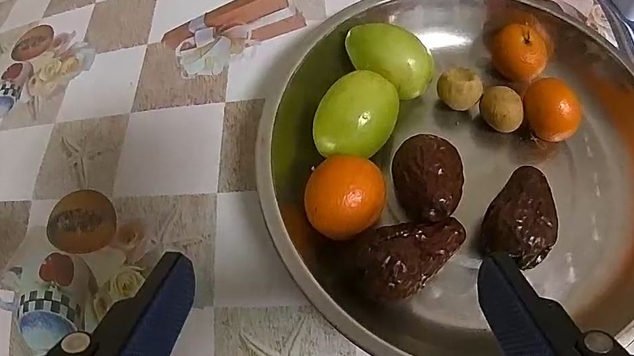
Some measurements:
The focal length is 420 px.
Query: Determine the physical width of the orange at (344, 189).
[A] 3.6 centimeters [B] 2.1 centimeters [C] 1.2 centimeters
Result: A
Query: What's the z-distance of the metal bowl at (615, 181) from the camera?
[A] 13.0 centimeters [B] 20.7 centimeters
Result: B
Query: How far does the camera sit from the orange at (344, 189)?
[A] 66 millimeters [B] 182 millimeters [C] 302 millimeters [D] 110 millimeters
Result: B
